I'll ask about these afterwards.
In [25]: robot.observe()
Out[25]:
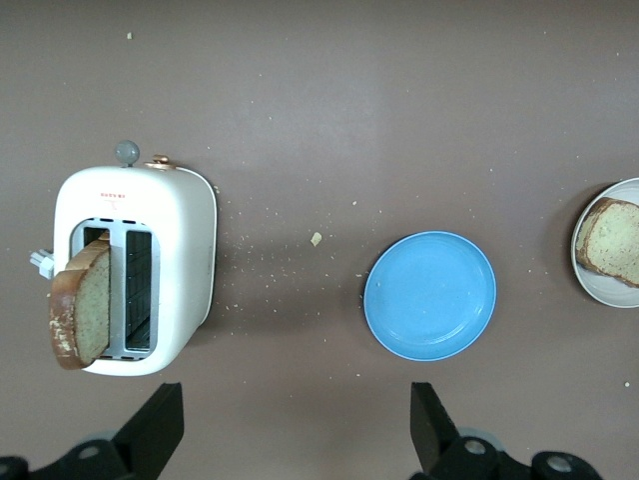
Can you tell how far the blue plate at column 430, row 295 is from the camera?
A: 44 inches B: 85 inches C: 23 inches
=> C
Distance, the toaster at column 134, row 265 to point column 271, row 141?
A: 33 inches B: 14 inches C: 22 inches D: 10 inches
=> D
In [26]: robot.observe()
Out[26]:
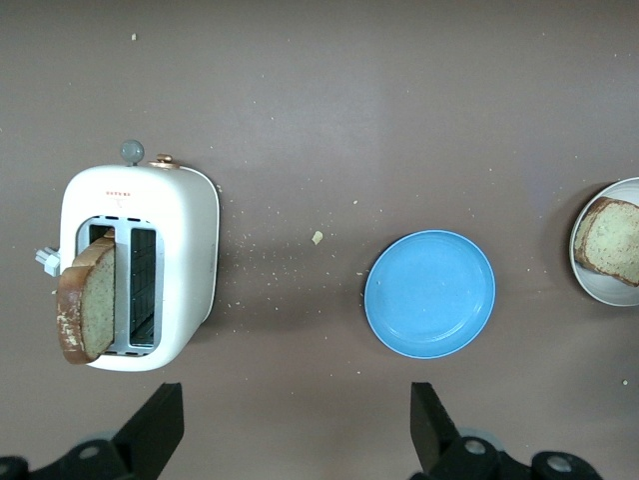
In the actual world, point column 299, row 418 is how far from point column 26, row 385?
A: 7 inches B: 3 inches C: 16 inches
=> C
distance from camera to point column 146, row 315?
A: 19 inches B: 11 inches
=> A
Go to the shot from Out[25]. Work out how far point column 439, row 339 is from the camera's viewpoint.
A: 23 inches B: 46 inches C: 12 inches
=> A
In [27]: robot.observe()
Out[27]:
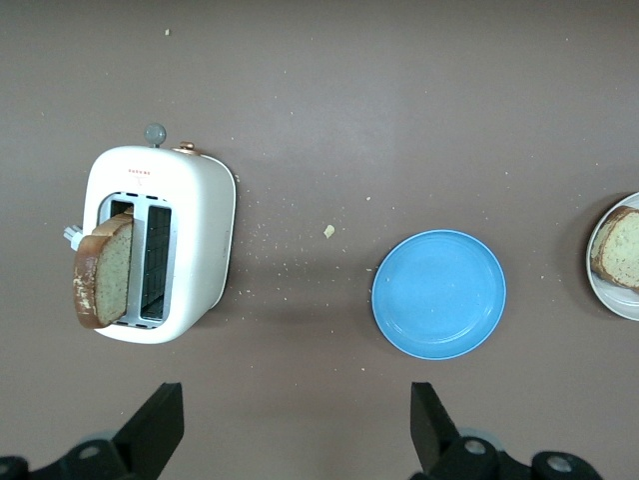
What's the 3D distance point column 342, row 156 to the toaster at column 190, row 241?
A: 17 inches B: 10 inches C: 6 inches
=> B
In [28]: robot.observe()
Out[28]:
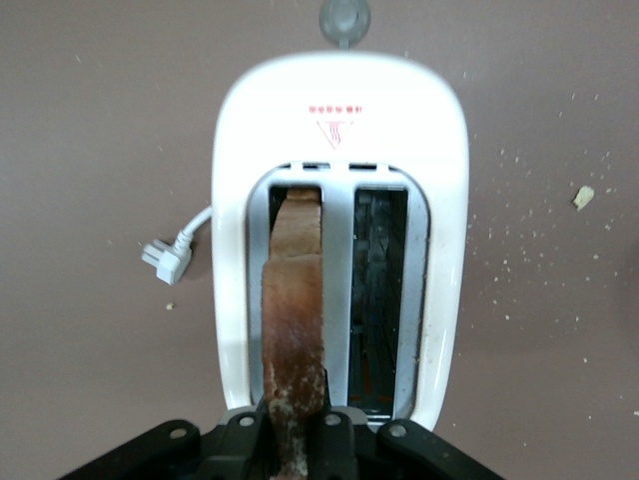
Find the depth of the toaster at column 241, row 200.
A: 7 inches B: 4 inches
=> A
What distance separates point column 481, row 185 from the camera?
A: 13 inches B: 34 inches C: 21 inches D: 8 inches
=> A
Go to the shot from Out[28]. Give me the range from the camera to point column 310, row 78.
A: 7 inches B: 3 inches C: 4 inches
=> A
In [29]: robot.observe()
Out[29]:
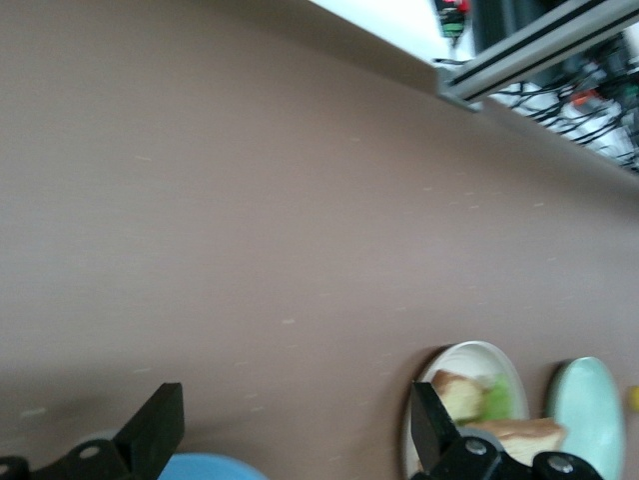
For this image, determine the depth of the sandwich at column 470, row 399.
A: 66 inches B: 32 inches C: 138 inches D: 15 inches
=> D
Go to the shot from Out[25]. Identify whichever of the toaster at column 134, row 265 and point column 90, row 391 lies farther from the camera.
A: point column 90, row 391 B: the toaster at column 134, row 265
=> A
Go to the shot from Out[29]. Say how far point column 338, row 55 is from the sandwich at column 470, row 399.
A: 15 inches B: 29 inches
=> A
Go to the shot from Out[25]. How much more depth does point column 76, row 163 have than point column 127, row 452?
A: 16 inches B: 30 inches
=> A
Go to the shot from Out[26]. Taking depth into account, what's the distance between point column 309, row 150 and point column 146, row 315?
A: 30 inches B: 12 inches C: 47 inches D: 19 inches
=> B
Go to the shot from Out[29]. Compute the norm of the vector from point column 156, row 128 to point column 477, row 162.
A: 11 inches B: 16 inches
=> B
